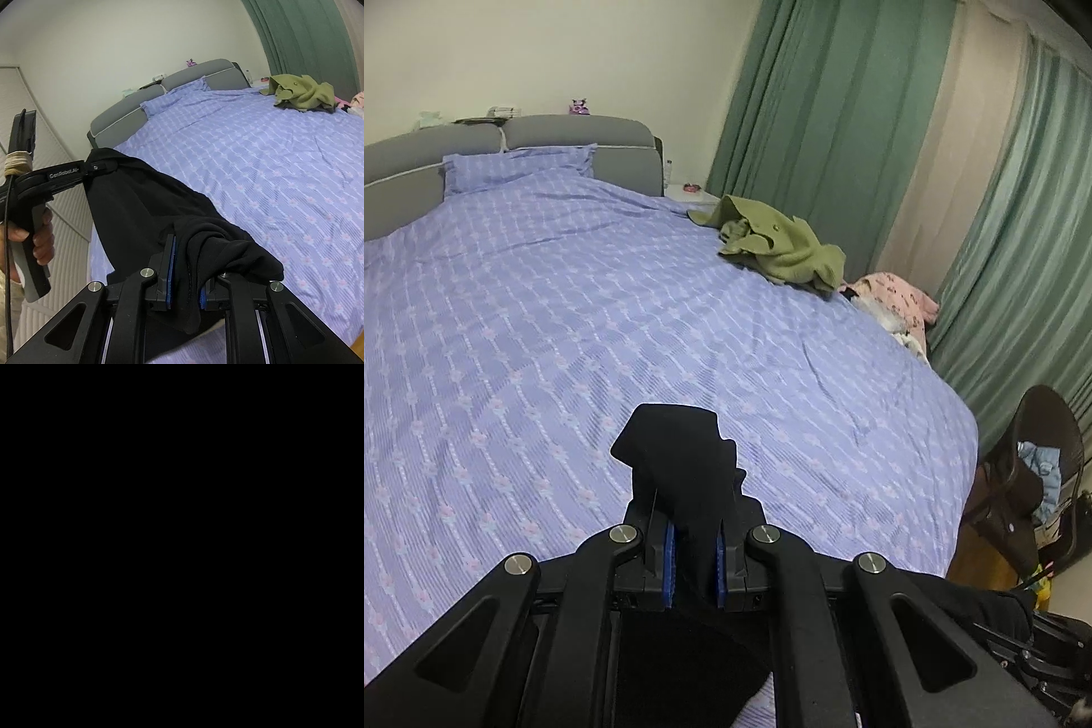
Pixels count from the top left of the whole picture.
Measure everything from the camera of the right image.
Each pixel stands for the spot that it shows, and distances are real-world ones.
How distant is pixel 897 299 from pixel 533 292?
153.4cm

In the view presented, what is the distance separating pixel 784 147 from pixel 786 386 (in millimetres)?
1847

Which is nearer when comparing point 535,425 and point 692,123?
point 535,425

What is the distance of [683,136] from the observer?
2.002 m

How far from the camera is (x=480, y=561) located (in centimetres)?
30.5

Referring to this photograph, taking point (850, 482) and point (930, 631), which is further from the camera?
point (850, 482)

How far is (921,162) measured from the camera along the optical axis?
145.8 centimetres

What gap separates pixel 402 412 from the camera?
398mm

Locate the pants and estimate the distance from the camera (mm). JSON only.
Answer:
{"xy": [682, 448], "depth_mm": 101}

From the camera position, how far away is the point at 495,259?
0.804 m

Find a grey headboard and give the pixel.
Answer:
[390, 179]

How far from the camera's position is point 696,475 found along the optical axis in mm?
94

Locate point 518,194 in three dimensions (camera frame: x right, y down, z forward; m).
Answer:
(-0.754, -0.646, 0.985)

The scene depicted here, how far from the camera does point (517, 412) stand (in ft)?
1.624

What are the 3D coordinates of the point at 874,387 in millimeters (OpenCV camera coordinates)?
(416, 63, 914)

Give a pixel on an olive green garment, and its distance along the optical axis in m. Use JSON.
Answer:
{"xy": [776, 241], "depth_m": 1.236}

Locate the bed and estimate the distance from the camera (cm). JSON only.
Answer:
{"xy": [530, 336], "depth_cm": 63.1}

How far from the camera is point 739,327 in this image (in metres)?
0.902

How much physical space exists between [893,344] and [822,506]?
844 mm

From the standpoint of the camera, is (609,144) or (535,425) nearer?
(535,425)

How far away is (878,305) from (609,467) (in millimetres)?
1294
